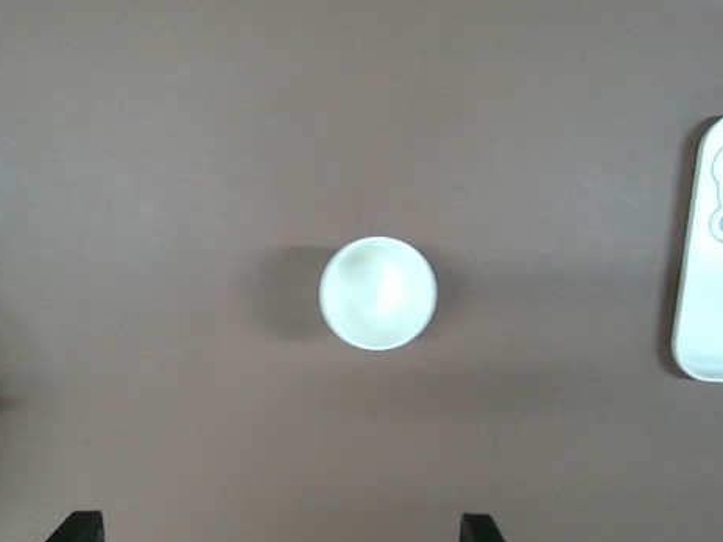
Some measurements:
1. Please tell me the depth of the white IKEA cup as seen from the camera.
42.7 centimeters.
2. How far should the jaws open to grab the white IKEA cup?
7.9 centimeters.
